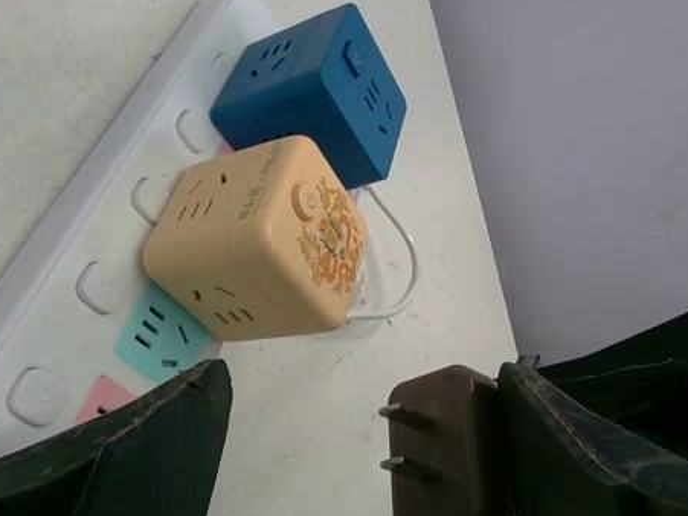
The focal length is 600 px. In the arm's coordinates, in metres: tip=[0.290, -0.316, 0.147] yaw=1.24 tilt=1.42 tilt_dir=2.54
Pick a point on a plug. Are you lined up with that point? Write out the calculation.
Plug: at (446, 463)
Spot straight below the gripper: (44, 420)
Gap right in the picture: about 0.009 m
Gap up in the picture: about -0.021 m
Picture right, in the arm's axes = (cos(yaw), sin(yaw)) = (cos(1.24), sin(1.24)) = (0.325, 0.946)
Picture up, in the arm's axes = (-sin(yaw), cos(yaw)) = (-0.946, 0.325)
Move = gap right * picture right + gap up * picture up = 0.009 * (0.325, 0.946) + (-0.021) * (-0.946, 0.325) = (0.023, 0.002) m
Goal = tip + move = (0.290, -0.316) + (0.023, 0.002) = (0.313, -0.314) m
Distance to move = sqrt(0.023^2 + 0.002^2) = 0.023 m
Lined up (within 0.02 m)? 0.023 >= 0.02, so no
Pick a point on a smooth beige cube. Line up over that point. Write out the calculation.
Smooth beige cube: at (257, 245)
Spot straight below the gripper: (44, 420)
Gap right in the picture: about 0.004 m
Gap up in the picture: about 0.049 m
Picture right, in the arm's axes = (cos(yaw), sin(yaw)) = (cos(1.24), sin(1.24)) = (0.325, 0.946)
Picture up, in the arm's axes = (-sin(yaw), cos(yaw)) = (-0.946, 0.325)
Move = gap right * picture right + gap up * picture up = 0.004 * (0.325, 0.946) + 0.049 * (-0.946, 0.325) = (-0.045, 0.020) m
Goal = tip + move = (0.290, -0.316) + (-0.045, 0.020) = (0.245, -0.296) m
Distance to move = sqrt((-0.045)^2 + 0.020^2) = 0.049 m
Lined up already (within 0.02 m)? 0.049 >= 0.02, so no
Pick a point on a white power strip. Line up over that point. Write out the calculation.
White power strip: at (32, 367)
Spot straight below the gripper: (44, 420)
Gap right in the picture: about -0.025 m
Gap up in the picture: about 0.009 m
Picture right, in the arm's axes = (cos(yaw), sin(yaw)) = (cos(1.24), sin(1.24)) = (0.325, 0.946)
Picture up, in the arm's axes = (-sin(yaw), cos(yaw)) = (-0.946, 0.325)
Move = gap right * picture right + gap up * picture up = -0.025 * (0.325, 0.946) + 0.009 * (-0.946, 0.325) = (-0.017, -0.021) m
Goal = tip + move = (0.290, -0.316) + (-0.017, -0.021) = (0.273, -0.337) m
Distance to move = sqrt((-0.017)^2 + (-0.021)^2) = 0.027 m
Lined up already (within 0.02 m)? 0.027 >= 0.02, so no
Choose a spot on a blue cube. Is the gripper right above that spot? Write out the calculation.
Blue cube: at (318, 80)
Spot straight below the gripper: (44, 420)
Gap right in the picture: about 0.023 m
Gap up in the picture: about 0.128 m
Picture right, in the arm's axes = (cos(yaw), sin(yaw)) = (cos(1.24), sin(1.24)) = (0.325, 0.946)
Picture up, in the arm's axes = (-sin(yaw), cos(yaw)) = (-0.946, 0.325)
Move = gap right * picture right + gap up * picture up = 0.023 * (0.325, 0.946) + 0.128 * (-0.946, 0.325) = (-0.114, 0.063) m
Goal = tip + move = (0.290, -0.316) + (-0.114, 0.063) = (0.176, -0.253) m
Distance to move = sqrt((-0.114)^2 + 0.063^2) = 0.130 m
Lined up (within 0.02 m)? 0.130 >= 0.02, so no
